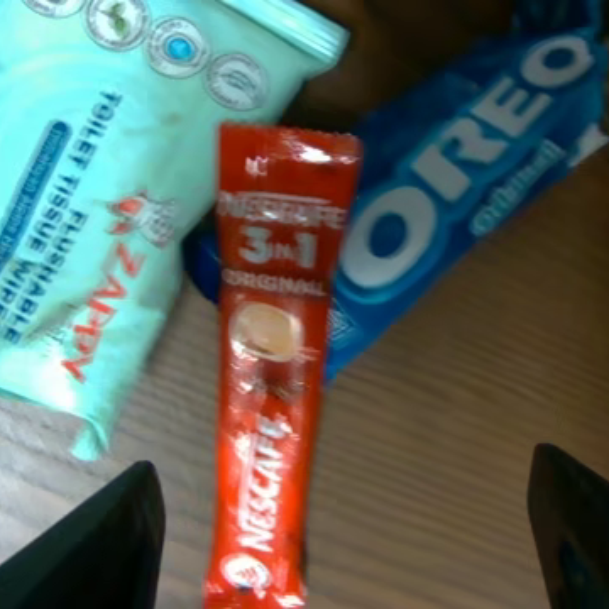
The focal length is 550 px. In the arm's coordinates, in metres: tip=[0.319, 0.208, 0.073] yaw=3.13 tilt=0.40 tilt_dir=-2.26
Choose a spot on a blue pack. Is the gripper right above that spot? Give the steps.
Blue pack: pixel (484, 136)
Going straight down, the gripper lands at: (279, 408)
Gap right in the image ≈ 0.052 m
Gap up in the image ≈ 0.072 m
Image right, in the arm's axes = (cos(yaw), sin(yaw)) = (cos(3.13), sin(3.13)) = (-1.000, 0.012)
Image up, in the arm's axes = (-sin(yaw), cos(yaw)) = (-0.012, -1.000)
Move = gap right × image right + gap up × image up = 0.052 × (-1.000, 0.012) + 0.072 × (-0.012, -1.000) = (-0.053, -0.071) m
Target = tip + move = (0.319, 0.208) + (-0.053, -0.071) = (0.266, 0.137) m
Distance to move = √((-0.053)² + (-0.071)²) = 0.089 m
Lined up (within 0.02 m)? 0.089 ≥ 0.02, so no
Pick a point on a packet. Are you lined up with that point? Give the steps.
Packet: pixel (7, 288)
Going straight down, the gripper lands at: (279, 408)
Gap right in the image ≈ -0.062 m
Gap up in the image ≈ 0.034 m
Image right, in the arm's axes = (cos(yaw), sin(yaw)) = (cos(3.13), sin(3.13)) = (-1.000, 0.012)
Image up, in the arm's axes = (-sin(yaw), cos(yaw)) = (-0.012, -1.000)
Move = gap right × image right + gap up × image up = -0.062 × (-1.000, 0.012) + 0.034 × (-0.012, -1.000) = (0.062, -0.035) m
Target = tip + move = (0.319, 0.208) + (0.062, -0.035) = (0.381, 0.173) m
Distance to move = √(0.062² + (-0.035)²) = 0.071 m
Lined up (within 0.02 m)? 0.071 ≥ 0.02, so no
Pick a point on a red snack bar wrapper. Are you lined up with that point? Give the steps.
Red snack bar wrapper: pixel (290, 168)
Going straight down, the gripper lands at: (279, 408)
Gap right in the image ≈ -0.001 m
Gap up in the image ≈ 0.061 m
Image right, in the arm's axes = (cos(yaw), sin(yaw)) = (cos(3.13), sin(3.13)) = (-1.000, 0.012)
Image up, in the arm's axes = (-sin(yaw), cos(yaw)) = (-0.012, -1.000)
Move = gap right × image right + gap up × image up = -0.001 × (-1.000, 0.012) + 0.061 × (-0.012, -1.000) = (0.000, -0.061) m
Target = tip + move = (0.319, 0.208) + (0.000, -0.061) = (0.319, 0.147) m
Distance to move = √(0.000² + (-0.061)²) = 0.061 m
Lined up (within 0.02 m)? 0.061 ≥ 0.02, so no
